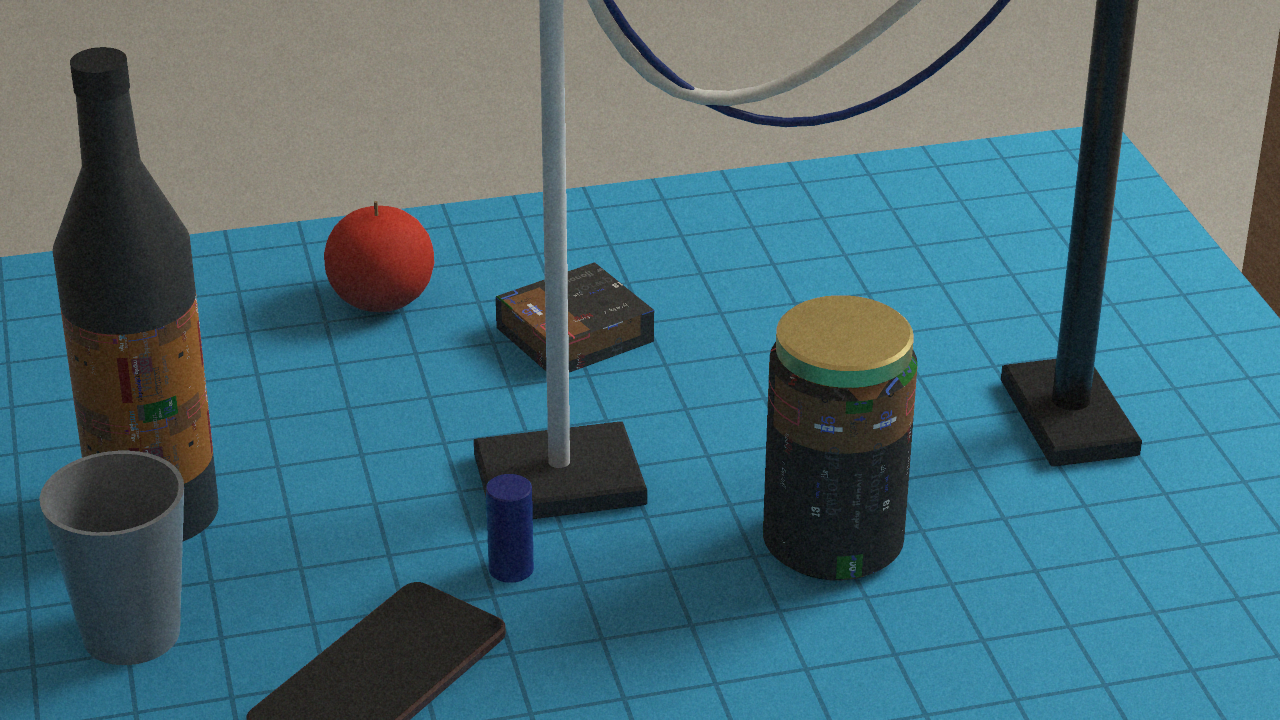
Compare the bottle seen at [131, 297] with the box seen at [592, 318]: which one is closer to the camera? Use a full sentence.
Measured from the camera, the closer of the bottle seen at [131, 297] and the box seen at [592, 318] is the bottle.
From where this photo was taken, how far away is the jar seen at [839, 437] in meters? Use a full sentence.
The jar seen at [839, 437] lies at roughly 1.43 metres from the camera.
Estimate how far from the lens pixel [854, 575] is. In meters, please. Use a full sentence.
The depth of pixel [854, 575] is 1.49 metres.
